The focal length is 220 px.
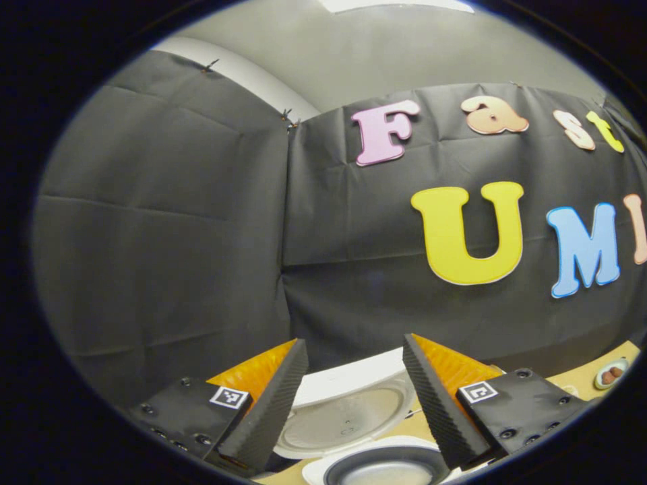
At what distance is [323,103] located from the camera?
2264mm

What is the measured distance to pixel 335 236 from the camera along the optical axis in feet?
2.542

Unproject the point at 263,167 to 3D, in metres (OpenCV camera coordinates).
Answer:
(-0.273, -0.370, 0.868)

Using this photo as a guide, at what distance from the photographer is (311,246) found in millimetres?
826

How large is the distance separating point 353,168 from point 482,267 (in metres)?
0.619

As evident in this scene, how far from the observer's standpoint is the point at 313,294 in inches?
30.67

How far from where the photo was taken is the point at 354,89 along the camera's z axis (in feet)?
6.262

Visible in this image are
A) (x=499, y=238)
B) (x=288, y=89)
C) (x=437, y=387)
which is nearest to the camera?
(x=437, y=387)

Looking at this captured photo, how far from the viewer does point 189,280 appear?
1.719ft

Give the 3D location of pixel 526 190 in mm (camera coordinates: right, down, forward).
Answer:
(600, -186, 412)

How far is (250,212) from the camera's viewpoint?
778 millimetres

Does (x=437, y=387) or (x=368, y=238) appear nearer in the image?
(x=437, y=387)

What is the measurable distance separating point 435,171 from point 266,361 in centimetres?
72.1

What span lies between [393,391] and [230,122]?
41.35 inches

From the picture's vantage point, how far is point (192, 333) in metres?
0.481

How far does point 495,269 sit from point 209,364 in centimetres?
89.4

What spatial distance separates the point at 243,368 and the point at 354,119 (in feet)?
3.497

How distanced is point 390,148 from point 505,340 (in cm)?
85.2

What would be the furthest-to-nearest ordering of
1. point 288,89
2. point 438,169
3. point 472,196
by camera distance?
point 288,89 → point 438,169 → point 472,196

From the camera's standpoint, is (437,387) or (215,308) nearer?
(437,387)

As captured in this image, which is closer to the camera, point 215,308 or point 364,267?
point 215,308

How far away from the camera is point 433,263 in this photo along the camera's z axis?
0.563 m

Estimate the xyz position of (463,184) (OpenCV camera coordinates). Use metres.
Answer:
(0.425, -0.209, 0.539)
